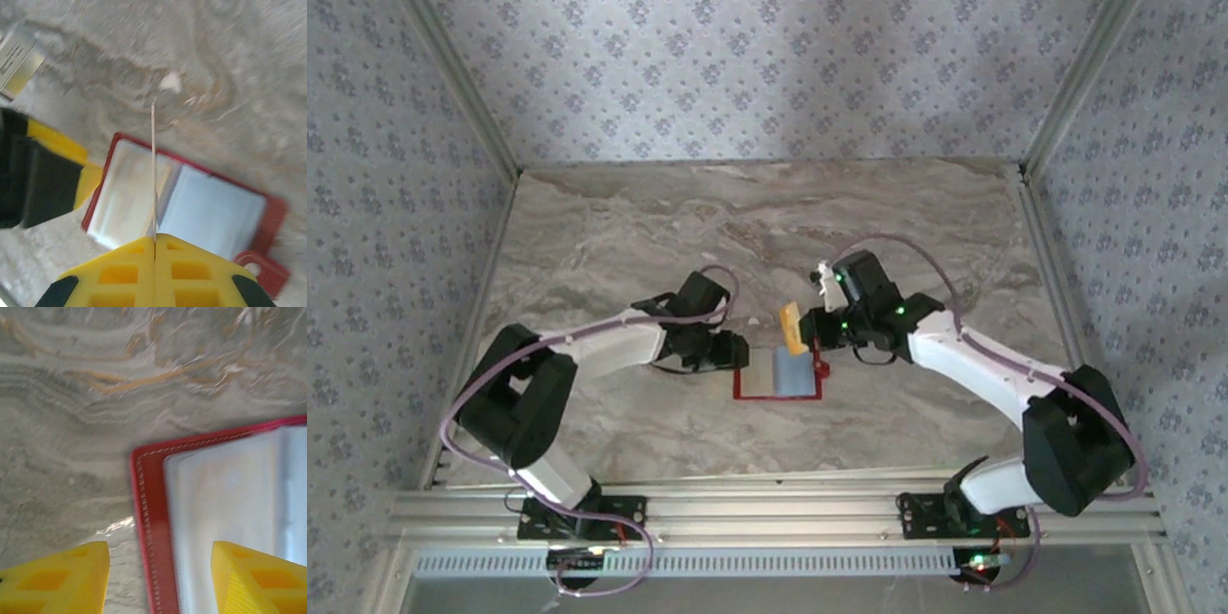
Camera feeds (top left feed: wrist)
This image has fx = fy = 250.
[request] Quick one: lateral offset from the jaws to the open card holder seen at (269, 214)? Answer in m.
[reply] Best guess: 0.082 m to the right.
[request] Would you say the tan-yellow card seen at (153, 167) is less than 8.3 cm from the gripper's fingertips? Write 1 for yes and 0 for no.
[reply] 0
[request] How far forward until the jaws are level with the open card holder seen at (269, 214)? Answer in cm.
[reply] 7.0 cm.
